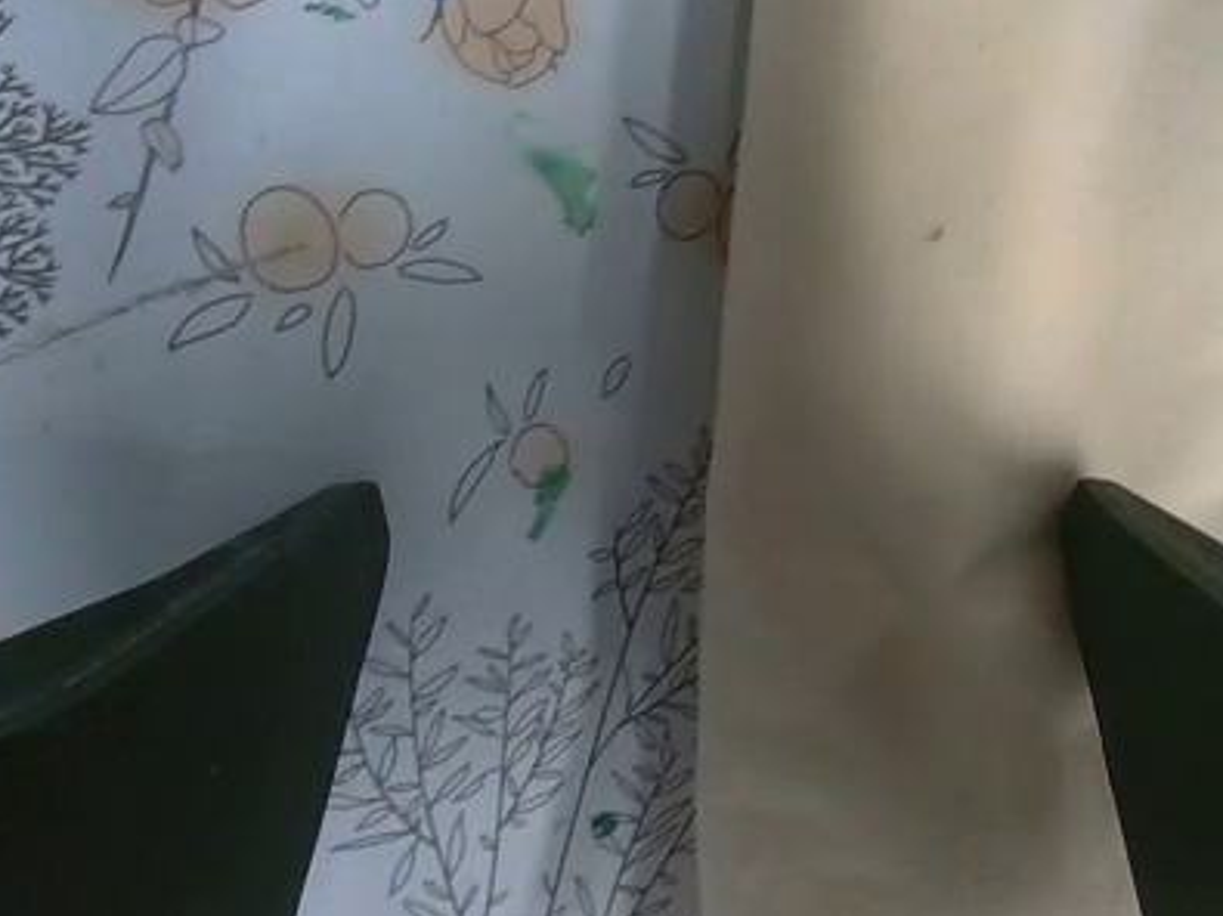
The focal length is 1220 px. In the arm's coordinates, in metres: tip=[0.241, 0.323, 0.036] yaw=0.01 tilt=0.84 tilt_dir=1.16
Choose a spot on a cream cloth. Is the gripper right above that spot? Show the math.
Cream cloth: at (1134, 184)
Spot straight below the gripper: (720, 510)
Offset right in the picture: about 0.050 m
Offset up in the picture: about 0.040 m
Picture right, in the arm's axes = (cos(yaw), sin(yaw)) = (cos(0.01), sin(0.01)) = (1.000, 0.010)
Picture up, in the arm's axes = (-sin(yaw), cos(yaw)) = (-0.010, 1.000)
Move = offset right * picture right + offset up * picture up = 0.050 * (1.000, 0.010) + 0.040 * (-0.010, 1.000) = (0.050, 0.041) m
Goal = tip + move = (0.241, 0.323) + (0.050, 0.041) = (0.291, 0.364) m
Length of the move = sqrt(0.050^2 + 0.041^2) = 0.065 m
Lined up (within 0.02 m)? 0.065 >= 0.02, so no
